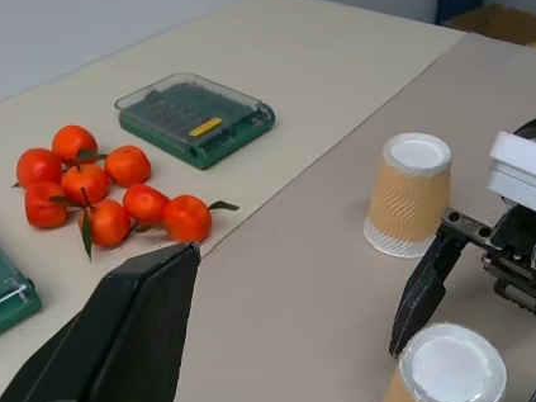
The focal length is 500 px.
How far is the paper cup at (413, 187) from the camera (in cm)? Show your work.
Actual span ≈ 10.2 cm
Edges: (395, 256), (427, 134)
Span in the image = √((427 − 395)² + (256 − 134)²) = 126 px
Distance from the camera = focal length × actual span / span in the image = 500 × 10.2 / 126 = 40.5 cm
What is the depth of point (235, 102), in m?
0.563
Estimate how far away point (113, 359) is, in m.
0.064
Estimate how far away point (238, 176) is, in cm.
48.7
